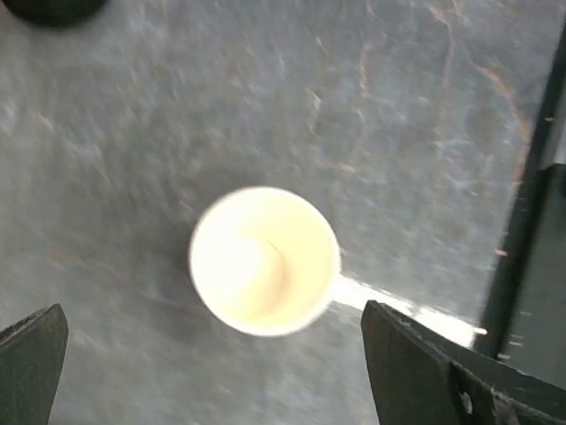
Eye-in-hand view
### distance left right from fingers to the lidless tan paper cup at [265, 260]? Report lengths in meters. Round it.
right by 0.04 meters

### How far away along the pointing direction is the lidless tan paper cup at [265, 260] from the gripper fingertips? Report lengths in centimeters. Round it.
around 17 centimeters

